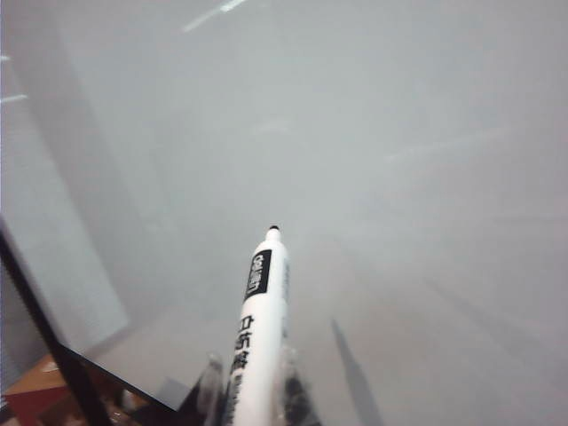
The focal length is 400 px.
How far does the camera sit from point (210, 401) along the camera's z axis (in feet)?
0.267
